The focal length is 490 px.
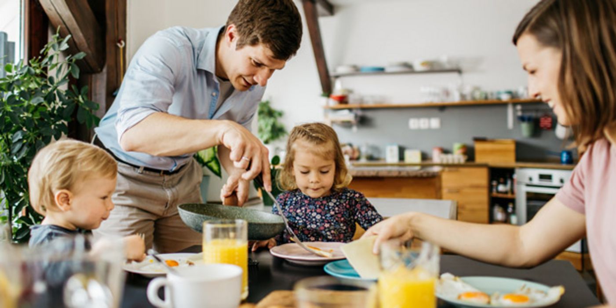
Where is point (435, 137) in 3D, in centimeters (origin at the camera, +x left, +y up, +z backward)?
(-166, 21, -637)

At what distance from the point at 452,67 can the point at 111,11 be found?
4568mm

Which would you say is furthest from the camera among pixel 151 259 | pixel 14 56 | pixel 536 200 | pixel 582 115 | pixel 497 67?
pixel 497 67

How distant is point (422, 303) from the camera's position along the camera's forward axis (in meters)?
0.72

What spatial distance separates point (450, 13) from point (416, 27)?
1.52 ft

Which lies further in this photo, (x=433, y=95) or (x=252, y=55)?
(x=433, y=95)

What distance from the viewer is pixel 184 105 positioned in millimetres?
1827

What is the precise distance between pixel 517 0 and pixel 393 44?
1.60 m

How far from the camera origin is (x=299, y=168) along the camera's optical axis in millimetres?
1924

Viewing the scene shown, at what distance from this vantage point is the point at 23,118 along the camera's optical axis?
200 centimetres

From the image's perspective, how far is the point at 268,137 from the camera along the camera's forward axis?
22.6 feet

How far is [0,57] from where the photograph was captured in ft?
7.23

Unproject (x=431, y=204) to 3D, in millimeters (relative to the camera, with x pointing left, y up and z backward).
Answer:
(-693, -284, -2734)

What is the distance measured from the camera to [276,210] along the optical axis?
1.91 m

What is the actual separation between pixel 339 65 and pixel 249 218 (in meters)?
5.67

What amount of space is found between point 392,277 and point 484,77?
5.97 metres

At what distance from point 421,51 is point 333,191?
4.96 metres

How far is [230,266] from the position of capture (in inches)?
33.1

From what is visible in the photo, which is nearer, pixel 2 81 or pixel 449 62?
pixel 2 81

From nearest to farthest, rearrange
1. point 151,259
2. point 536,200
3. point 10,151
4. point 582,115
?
point 582,115, point 151,259, point 10,151, point 536,200

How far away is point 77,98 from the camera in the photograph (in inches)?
88.9

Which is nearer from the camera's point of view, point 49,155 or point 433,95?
point 49,155

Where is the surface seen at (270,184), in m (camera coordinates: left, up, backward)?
(0.10, -0.08, -1.34)
